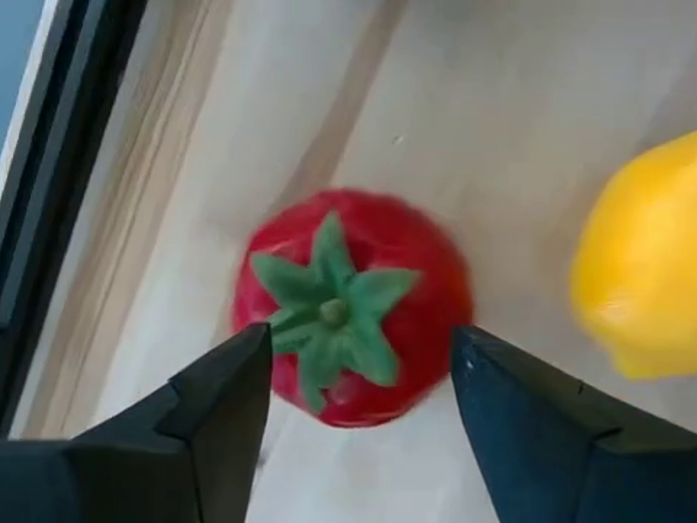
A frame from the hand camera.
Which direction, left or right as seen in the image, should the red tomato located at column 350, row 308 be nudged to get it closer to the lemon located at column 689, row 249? Right.
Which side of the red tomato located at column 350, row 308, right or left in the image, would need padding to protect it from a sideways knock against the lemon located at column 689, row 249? Right.
